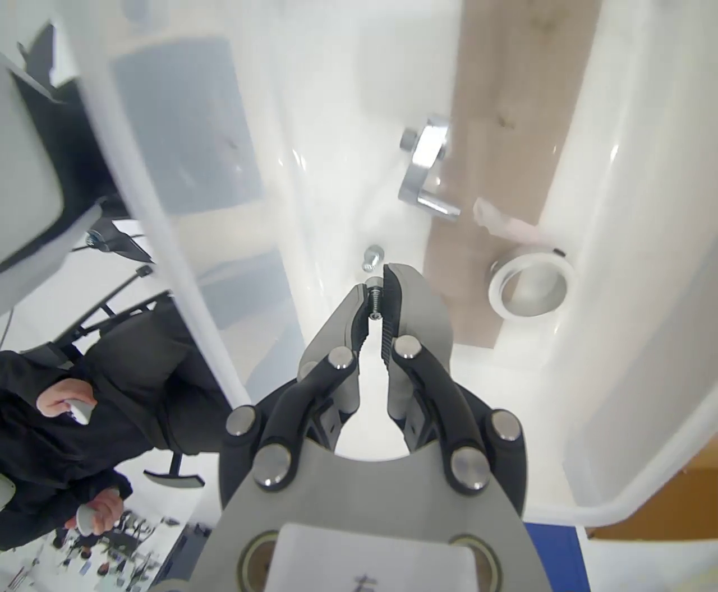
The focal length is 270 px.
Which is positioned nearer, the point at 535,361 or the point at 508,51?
the point at 508,51

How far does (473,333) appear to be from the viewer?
0.197 metres

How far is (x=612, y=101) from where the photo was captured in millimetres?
118

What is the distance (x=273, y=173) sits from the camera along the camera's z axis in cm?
16.1

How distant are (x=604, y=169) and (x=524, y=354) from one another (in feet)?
0.423

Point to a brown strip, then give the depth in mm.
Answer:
[493, 112], 128 mm

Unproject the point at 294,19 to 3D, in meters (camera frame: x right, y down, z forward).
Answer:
(-0.036, -0.125, 0.122)

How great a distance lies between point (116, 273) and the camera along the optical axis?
1.108m

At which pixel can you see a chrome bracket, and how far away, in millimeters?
(422, 169), 130 millimeters

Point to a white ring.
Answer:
(532, 280)

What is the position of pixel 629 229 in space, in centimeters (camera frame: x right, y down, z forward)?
(14.1, -2.7, 14.2)

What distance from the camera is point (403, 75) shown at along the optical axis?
0.416ft

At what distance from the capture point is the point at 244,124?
14.8cm

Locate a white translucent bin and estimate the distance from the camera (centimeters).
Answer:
(617, 337), 17.8 centimeters

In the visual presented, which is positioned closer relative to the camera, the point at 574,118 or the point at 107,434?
the point at 574,118

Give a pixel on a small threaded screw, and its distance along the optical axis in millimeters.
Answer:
(374, 303), 122 millimeters

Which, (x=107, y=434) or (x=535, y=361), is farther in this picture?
(x=107, y=434)

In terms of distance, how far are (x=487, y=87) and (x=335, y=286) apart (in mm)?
142

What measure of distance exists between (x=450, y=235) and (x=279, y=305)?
0.140 m

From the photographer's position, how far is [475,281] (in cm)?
17.7

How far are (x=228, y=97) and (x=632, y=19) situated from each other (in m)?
0.193

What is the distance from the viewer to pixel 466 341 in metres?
0.202
